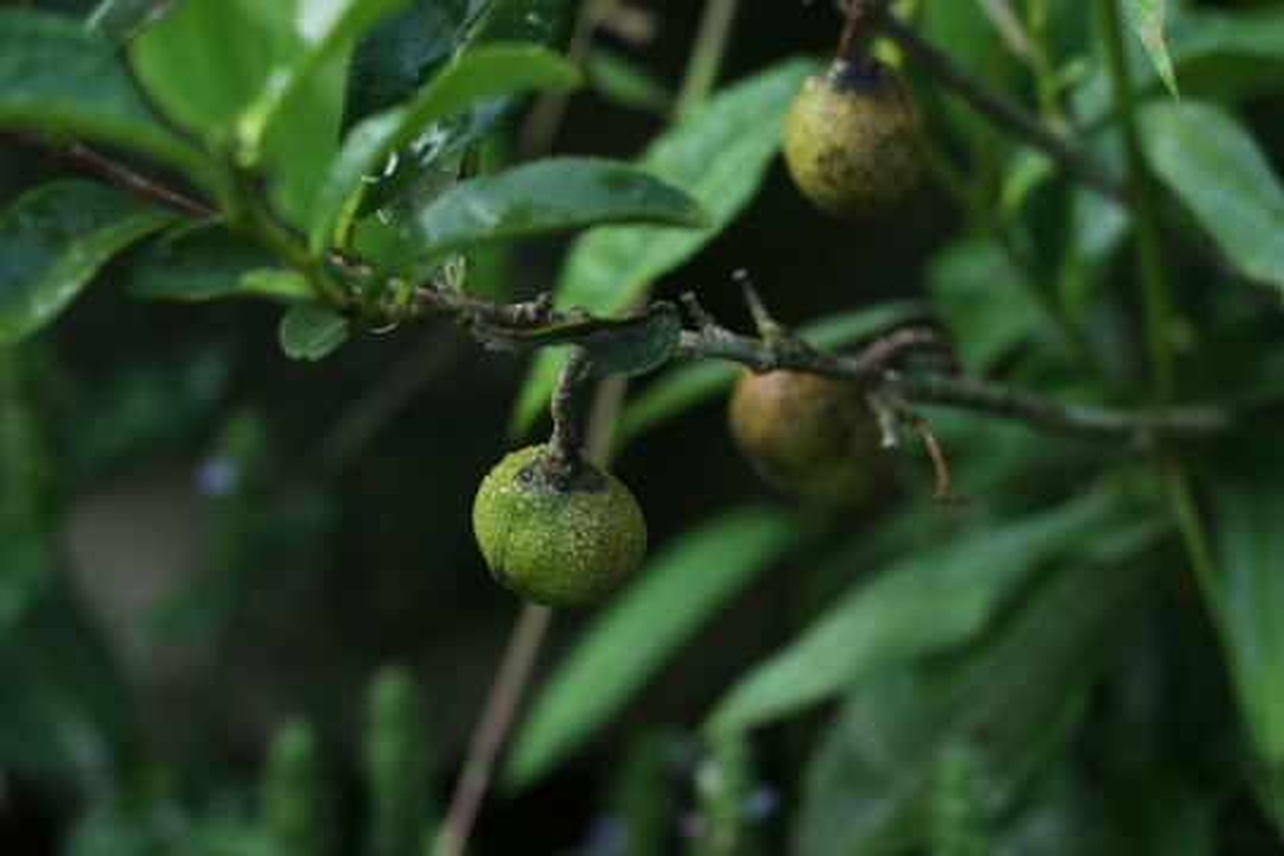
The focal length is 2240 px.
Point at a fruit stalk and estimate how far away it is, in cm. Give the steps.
Location: (564, 419)
Opposite edges: (557, 483), (576, 345)
Apparent size = sqrt((576 - 557)^2 + (483 - 345)^2) = 139 px
Actual size: about 2.1 cm
Depth = focal length * actual size / apparent size = 2240 * 2.1 / 139 = 33.8 cm
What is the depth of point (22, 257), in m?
0.31
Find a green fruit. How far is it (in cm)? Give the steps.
Location: (557, 529)
Opposite edges: (479, 493), (638, 564)
Apparent size = sqrt((638 - 479)^2 + (564 - 493)^2) = 174 px
Actual size: about 2.6 cm
Depth = focal length * actual size / apparent size = 2240 * 2.6 / 174 = 33.5 cm
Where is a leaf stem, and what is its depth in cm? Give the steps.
Location: (286, 243)
Opposite edges: (236, 172), (348, 312)
Apparent size = sqrt((348 - 236)^2 + (312 - 172)^2) = 179 px
Actual size: about 2.4 cm
Depth = focal length * actual size / apparent size = 2240 * 2.4 / 179 = 30.0 cm
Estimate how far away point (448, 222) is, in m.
0.30
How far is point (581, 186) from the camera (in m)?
0.30
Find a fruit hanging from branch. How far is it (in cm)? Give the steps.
Location: (812, 436)
Opposite edges: (733, 391), (890, 481)
Apparent size = sqrt((890 - 733)^2 + (481 - 391)^2) = 181 px
Actual size: about 3.4 cm
Depth = focal length * actual size / apparent size = 2240 * 3.4 / 181 = 42.1 cm
